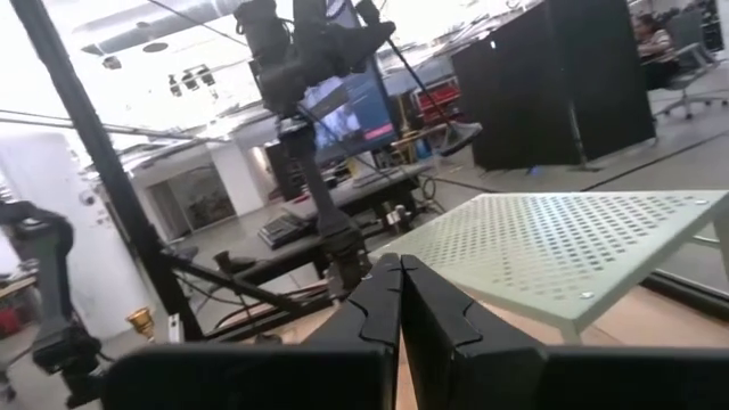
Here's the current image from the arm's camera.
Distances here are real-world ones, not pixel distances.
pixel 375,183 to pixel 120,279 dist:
340 centimeters
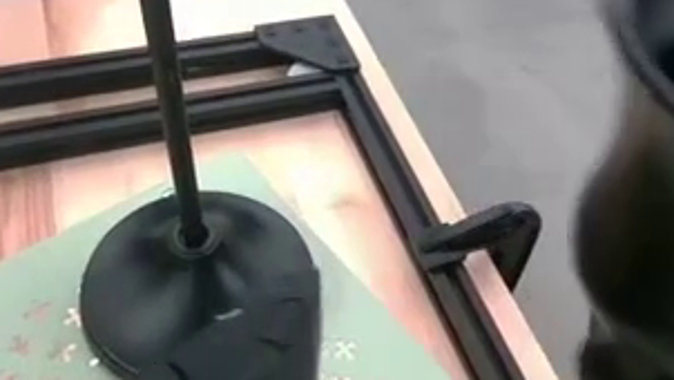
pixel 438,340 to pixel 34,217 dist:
24 centimeters
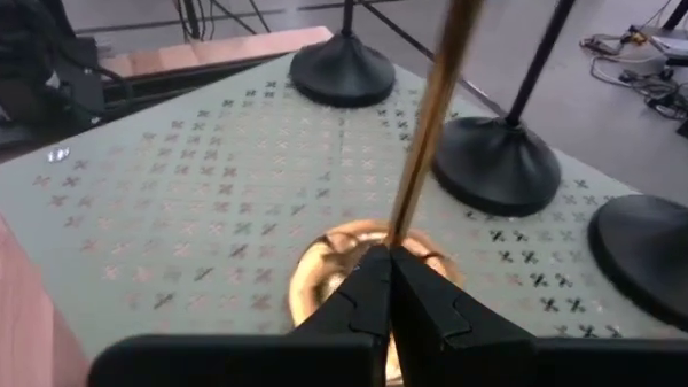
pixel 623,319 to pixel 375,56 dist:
19 centimeters
